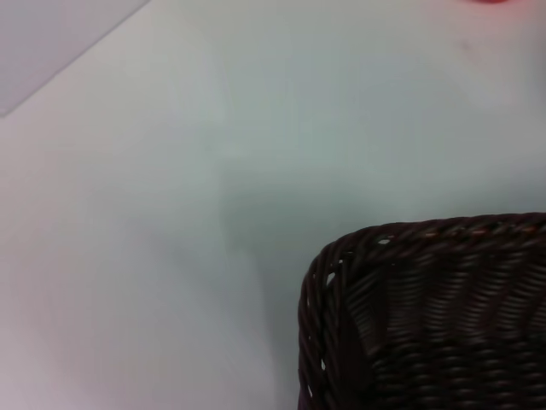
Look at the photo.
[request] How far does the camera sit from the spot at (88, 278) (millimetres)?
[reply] 314mm
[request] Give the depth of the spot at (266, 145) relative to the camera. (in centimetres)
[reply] 34.2cm
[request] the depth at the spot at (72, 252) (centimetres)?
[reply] 32.1cm
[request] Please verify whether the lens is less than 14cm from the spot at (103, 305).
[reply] no
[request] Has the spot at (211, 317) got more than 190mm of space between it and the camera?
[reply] yes
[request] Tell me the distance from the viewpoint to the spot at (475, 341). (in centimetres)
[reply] 28.9cm
